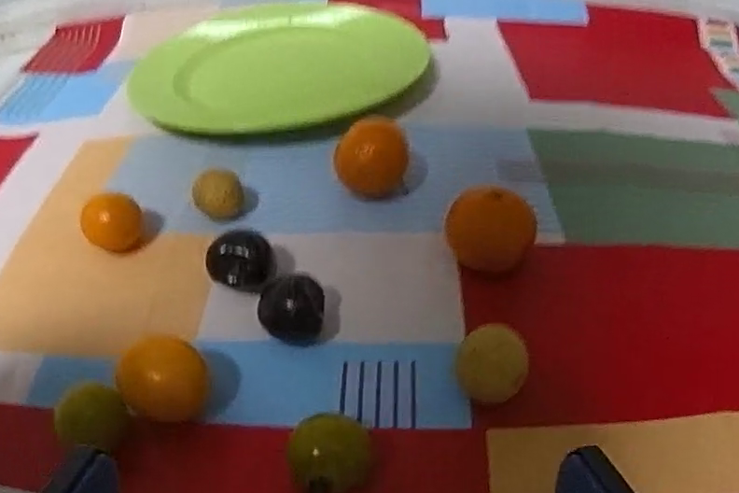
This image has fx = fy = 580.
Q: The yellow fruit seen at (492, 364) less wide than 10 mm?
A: No
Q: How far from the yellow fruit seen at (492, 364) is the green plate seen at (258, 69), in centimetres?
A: Around 31 cm, point to point.
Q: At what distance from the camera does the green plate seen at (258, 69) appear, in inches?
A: Approximately 16 in.
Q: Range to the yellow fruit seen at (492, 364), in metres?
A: The yellow fruit seen at (492, 364) sits about 0.19 m away.
